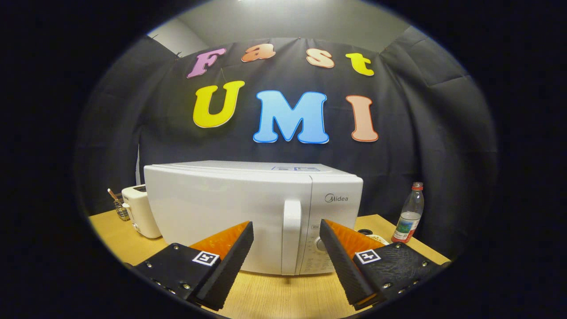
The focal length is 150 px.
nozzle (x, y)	not in view
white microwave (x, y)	column 230, row 208
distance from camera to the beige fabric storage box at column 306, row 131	no beige fabric storage box visible
